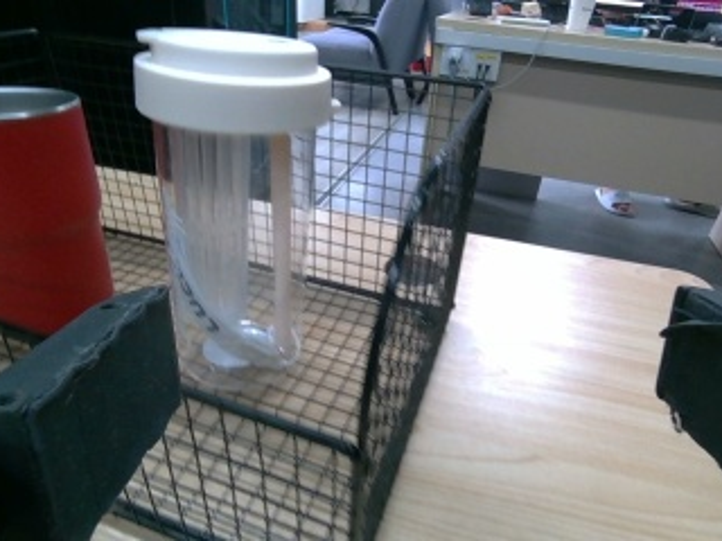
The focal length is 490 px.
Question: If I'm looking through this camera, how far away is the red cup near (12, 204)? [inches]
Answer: Approximately 9.8 in

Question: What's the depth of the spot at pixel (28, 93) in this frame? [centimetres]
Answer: Approximately 29.6 cm

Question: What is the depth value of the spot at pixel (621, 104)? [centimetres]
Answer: Approximately 131.4 cm

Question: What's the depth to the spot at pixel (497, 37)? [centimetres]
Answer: Approximately 131.7 cm

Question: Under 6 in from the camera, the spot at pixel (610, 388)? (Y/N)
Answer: N

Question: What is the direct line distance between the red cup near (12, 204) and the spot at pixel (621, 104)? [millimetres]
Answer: Approximately 1450 mm

